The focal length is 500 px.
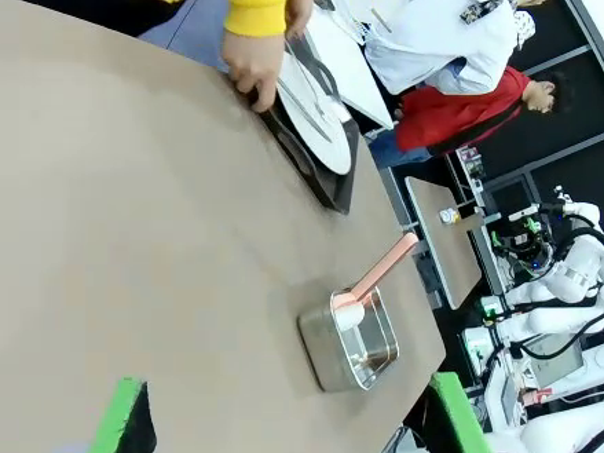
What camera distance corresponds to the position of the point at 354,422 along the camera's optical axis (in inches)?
24.78

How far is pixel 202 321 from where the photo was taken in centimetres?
45.4

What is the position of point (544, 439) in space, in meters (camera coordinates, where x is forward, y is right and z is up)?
(0.830, 0.475, -0.406)

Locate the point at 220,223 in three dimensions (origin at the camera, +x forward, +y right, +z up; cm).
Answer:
(54.3, -8.9, 0.3)

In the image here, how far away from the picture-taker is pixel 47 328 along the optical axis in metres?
0.306

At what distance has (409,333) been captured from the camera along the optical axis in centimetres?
96.0

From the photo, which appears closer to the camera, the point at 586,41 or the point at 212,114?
the point at 212,114

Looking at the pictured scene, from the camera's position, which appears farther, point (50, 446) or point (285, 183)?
point (285, 183)

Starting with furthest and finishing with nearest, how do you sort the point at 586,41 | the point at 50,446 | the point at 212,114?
1. the point at 586,41
2. the point at 212,114
3. the point at 50,446

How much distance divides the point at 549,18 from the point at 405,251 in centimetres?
392.5

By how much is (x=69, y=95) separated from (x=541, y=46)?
413.3 cm

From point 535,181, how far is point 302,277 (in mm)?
3750

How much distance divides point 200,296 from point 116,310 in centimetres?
10.8

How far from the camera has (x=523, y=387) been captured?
113.20 inches

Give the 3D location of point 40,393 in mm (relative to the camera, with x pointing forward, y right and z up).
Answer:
(282, -170, -107)

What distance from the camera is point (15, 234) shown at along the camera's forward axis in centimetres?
31.0

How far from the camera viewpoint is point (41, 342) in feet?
0.979

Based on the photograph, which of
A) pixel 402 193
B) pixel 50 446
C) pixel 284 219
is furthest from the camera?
pixel 402 193

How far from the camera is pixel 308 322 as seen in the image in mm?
591

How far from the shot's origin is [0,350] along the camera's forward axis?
0.268 m

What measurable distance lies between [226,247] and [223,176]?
0.315 ft

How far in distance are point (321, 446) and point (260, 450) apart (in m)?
0.117
